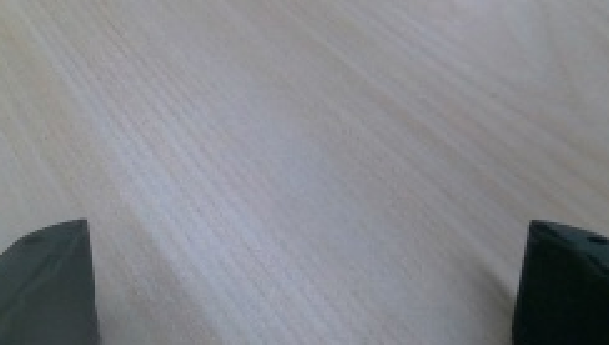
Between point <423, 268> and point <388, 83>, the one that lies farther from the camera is point <388, 83>.
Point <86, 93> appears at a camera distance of 5 inches.
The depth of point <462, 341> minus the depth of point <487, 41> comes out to -2 inches.
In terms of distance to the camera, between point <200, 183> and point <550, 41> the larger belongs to point <550, 41>.
